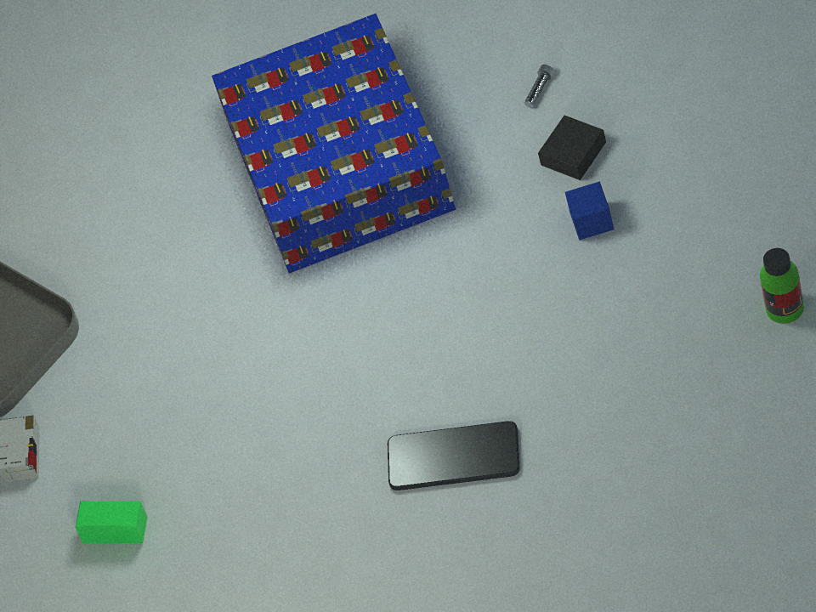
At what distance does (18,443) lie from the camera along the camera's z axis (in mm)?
4479

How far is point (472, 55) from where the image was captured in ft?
15.522

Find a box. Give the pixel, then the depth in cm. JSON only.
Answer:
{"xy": [572, 147], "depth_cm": 458.8}

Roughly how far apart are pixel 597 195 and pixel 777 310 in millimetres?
269

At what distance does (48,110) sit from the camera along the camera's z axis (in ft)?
15.755

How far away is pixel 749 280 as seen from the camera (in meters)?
4.462

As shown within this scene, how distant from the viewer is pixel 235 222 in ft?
15.248

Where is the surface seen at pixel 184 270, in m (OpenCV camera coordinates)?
(-0.268, -0.042, 4.619)

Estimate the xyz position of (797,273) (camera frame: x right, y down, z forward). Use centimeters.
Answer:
(44.2, -3.7, 437.2)

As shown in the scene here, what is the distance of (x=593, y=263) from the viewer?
451.7 cm

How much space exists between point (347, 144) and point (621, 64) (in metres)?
0.368

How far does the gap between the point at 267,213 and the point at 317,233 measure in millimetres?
67

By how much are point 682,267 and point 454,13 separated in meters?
0.501

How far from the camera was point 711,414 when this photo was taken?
4.365 meters

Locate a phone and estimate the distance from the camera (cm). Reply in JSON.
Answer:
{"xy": [453, 456], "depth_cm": 438.5}

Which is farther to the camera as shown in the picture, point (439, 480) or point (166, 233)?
point (166, 233)

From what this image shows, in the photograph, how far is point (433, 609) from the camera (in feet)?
14.049

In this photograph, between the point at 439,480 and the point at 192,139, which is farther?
the point at 192,139
